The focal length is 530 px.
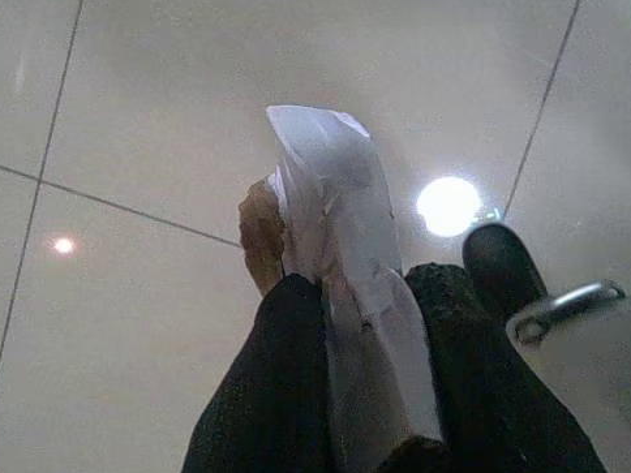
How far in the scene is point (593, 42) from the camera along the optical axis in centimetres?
54.5

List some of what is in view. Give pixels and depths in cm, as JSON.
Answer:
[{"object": "crumpled white paper", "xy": [350, 284], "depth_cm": 7.9}]

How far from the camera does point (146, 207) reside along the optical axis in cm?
63.5

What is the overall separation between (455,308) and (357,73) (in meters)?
0.545

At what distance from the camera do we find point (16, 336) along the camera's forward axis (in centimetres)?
68.2

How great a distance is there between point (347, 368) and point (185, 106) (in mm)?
589

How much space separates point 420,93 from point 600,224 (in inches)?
9.31

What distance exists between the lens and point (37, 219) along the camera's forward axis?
658mm

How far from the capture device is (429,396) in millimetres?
63

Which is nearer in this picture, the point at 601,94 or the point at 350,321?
the point at 350,321

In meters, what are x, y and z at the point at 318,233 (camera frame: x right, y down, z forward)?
(0.001, 0.000, 0.095)

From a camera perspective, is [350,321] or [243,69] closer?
[350,321]

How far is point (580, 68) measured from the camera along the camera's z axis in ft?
1.801

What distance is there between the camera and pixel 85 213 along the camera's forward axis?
64.7 centimetres

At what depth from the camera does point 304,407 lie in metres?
0.061

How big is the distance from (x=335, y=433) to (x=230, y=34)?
1.951 ft

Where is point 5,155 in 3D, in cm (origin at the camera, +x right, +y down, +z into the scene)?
(-38.3, -10.0, 65.7)
